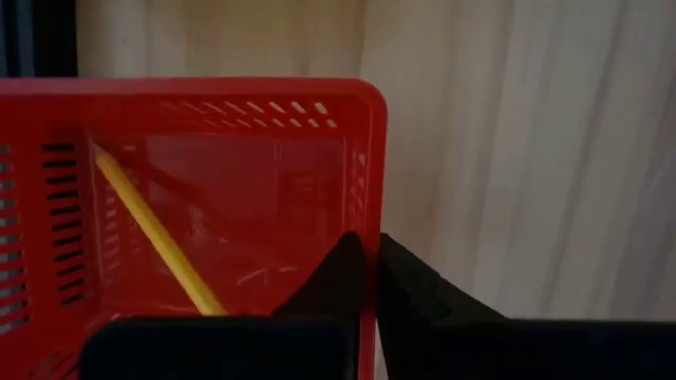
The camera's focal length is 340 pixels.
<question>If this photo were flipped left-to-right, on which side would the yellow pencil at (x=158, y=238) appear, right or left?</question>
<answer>right</answer>
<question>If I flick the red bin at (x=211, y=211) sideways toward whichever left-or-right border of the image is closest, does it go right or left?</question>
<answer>left</answer>
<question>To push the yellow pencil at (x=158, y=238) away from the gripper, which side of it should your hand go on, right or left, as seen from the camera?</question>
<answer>right</answer>
